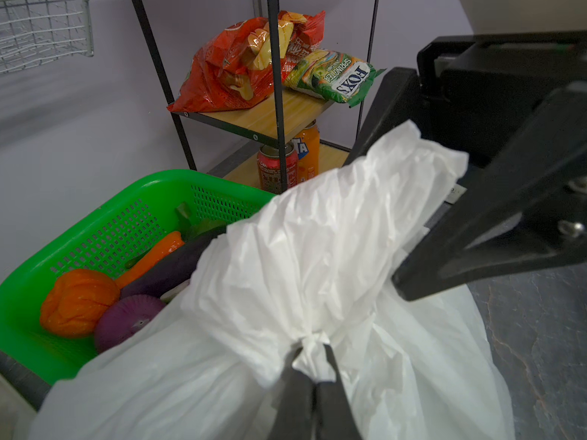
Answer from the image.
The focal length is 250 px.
<question>Work out which of the surface at column 516, row 246 and the surface at column 534, row 339 is closer to the camera. Answer in a sentence.</question>
<answer>The closer one is the surface at column 516, row 246.</answer>
<question>I need the actual distance from the surface at column 516, row 246 to the surface at column 121, row 236, not the on-screen one. Report lengths in cm. Tell me briefly.</question>
<answer>About 43.3 centimeters.</answer>
<question>Depth comparison between the surface at column 103, row 175 and the surface at column 168, row 267: which is farther? Answer in a sentence.</question>
<answer>I think the surface at column 103, row 175.</answer>
<question>Measure the surface at column 534, row 339 to the surface at column 103, row 175, straight line. Report lengths in cm. Tell me briefly.</question>
<answer>~67.5 centimeters</answer>
<question>If you measured from the camera, would the surface at column 255, row 122 or the surface at column 296, row 375 be closer? Answer in a sentence.</question>
<answer>The surface at column 296, row 375 is closer.</answer>
